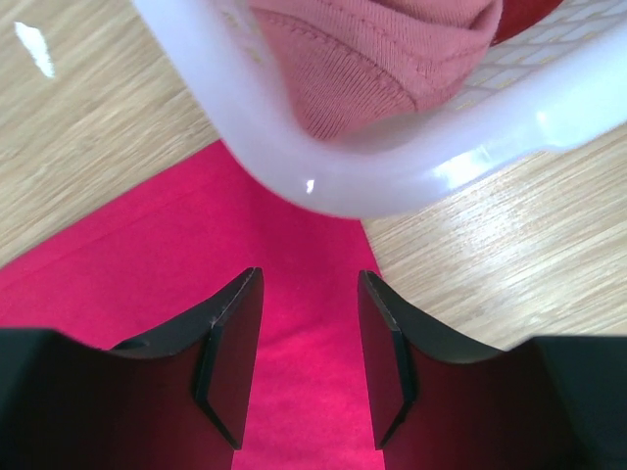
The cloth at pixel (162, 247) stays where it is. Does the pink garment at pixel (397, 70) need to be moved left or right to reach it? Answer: left
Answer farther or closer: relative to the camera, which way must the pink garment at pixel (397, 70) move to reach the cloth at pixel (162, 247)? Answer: farther
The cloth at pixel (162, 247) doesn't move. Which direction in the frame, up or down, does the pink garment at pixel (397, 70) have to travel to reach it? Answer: down
